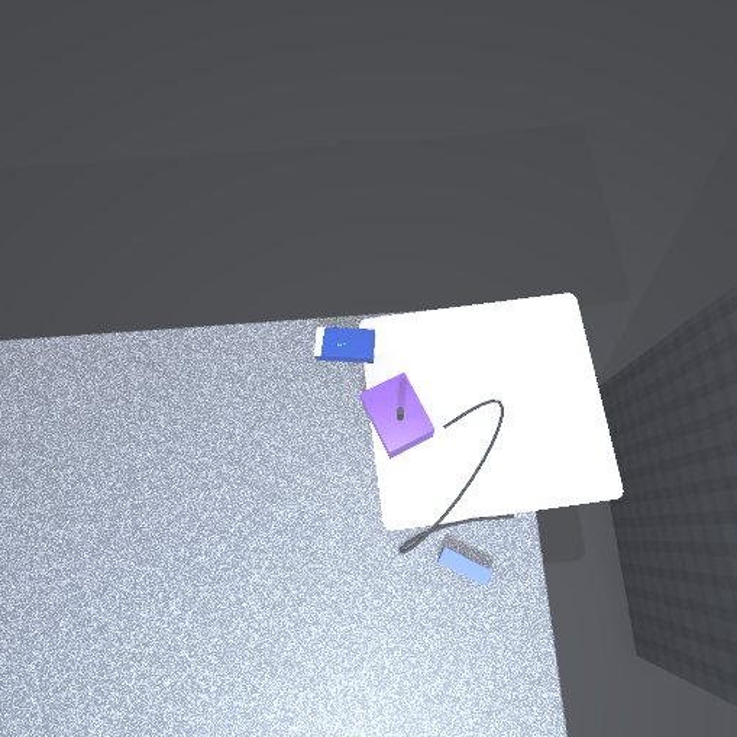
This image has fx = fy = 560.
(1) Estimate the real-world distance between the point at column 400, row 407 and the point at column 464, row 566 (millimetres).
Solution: 212
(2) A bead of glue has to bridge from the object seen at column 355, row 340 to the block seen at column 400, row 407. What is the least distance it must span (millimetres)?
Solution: 44
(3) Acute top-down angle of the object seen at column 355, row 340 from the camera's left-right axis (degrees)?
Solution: 4
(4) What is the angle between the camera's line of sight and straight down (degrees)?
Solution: 17
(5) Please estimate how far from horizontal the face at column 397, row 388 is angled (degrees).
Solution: 0
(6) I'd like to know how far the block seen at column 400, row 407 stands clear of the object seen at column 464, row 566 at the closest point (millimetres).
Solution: 129
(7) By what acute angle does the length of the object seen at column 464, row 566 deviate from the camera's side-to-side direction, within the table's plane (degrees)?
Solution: 27
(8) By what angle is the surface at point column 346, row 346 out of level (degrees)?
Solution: 0
